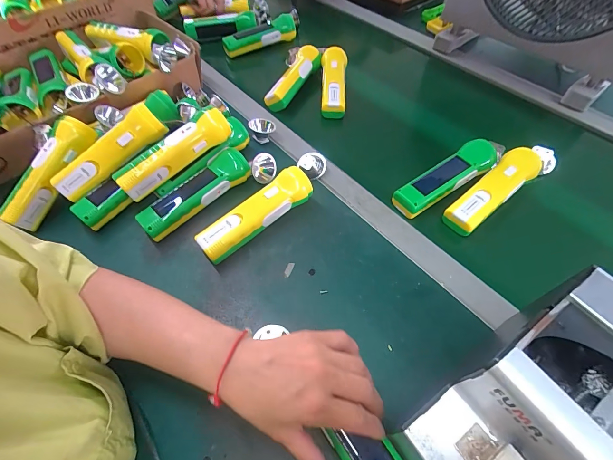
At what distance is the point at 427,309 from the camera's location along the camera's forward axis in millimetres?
356

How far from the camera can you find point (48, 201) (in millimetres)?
434

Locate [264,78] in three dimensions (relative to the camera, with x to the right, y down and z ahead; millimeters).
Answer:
(-101, -366, 761)

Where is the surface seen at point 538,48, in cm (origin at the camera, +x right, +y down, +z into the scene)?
(43.2, -33.8, 58.8)

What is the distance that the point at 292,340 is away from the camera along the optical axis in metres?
0.265

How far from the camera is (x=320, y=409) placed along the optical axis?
0.727 ft

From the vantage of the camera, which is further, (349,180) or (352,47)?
(352,47)

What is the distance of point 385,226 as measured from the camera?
430mm

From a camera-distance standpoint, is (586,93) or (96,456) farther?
(586,93)

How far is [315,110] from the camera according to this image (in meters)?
0.629

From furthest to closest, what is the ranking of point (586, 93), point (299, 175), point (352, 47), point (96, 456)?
1. point (352, 47)
2. point (586, 93)
3. point (299, 175)
4. point (96, 456)

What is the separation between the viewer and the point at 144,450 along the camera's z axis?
11.53 inches

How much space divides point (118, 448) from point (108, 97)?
47.6cm

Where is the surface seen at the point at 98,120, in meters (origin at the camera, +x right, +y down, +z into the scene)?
(-0.315, -0.166, 0.477)

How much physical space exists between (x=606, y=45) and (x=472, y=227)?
0.451 meters

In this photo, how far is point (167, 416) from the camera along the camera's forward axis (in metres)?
0.309

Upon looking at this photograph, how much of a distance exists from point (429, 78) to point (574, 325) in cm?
67.1

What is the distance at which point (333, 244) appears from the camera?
414mm

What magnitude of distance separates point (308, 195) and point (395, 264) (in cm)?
14.7

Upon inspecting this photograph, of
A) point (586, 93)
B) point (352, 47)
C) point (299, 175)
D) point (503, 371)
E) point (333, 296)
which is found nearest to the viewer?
point (503, 371)

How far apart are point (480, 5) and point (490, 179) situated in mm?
473

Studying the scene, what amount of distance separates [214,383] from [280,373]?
0.052m

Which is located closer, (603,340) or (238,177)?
(603,340)
